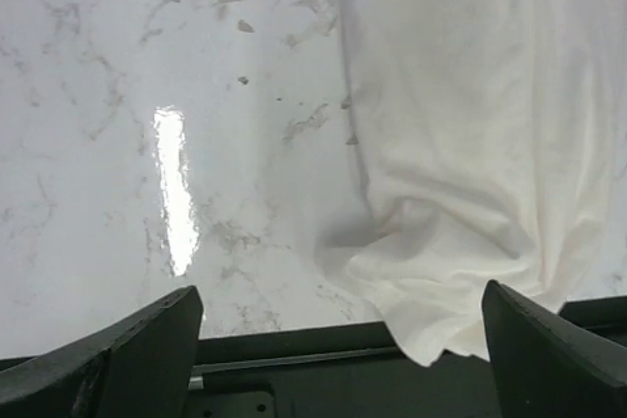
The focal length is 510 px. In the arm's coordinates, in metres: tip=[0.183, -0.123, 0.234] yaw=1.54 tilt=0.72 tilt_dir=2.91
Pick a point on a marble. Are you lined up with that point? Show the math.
Marble: pixel (135, 135)
Spot straight below the gripper: (288, 206)
Offset right in the picture: about -0.101 m
Offset up in the picture: about 0.050 m
Picture right, in the arm's axes = (cos(yaw), sin(yaw)) = (cos(1.54), sin(1.54)) = (0.031, 1.000)
Picture up, in the arm's axes = (-sin(yaw), cos(yaw)) = (-1.000, 0.031)
Move = offset right * picture right + offset up * picture up = -0.101 * (0.031, 1.000) + 0.050 * (-1.000, 0.031) = (-0.053, -0.099) m
Goal = tip + move = (0.183, -0.123) + (-0.053, -0.099) = (0.130, -0.222) m
Distance to move = sqrt((-0.053)^2 + (-0.099)^2) = 0.112 m
Lined up (within 0.02 m)? 0.112 >= 0.02, so no
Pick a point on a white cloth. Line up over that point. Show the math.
White cloth: pixel (484, 24)
Spot straight below the gripper: (288, 206)
Offset right in the picture: about 0.141 m
Offset up in the picture: about 0.125 m
Picture right, in the arm's axes = (cos(yaw), sin(yaw)) = (cos(1.54), sin(1.54)) = (0.031, 1.000)
Picture up, in the arm's axes = (-sin(yaw), cos(yaw)) = (-1.000, 0.031)
Move = offset right * picture right + offset up * picture up = 0.141 * (0.031, 1.000) + 0.125 * (-1.000, 0.031) = (-0.121, 0.145) m
Goal = tip + move = (0.183, -0.123) + (-0.121, 0.145) = (0.062, 0.022) m
Distance to move = sqrt((-0.121)^2 + 0.145^2) = 0.189 m
Already lined up (within 0.02 m)? 0.189 >= 0.02, so no
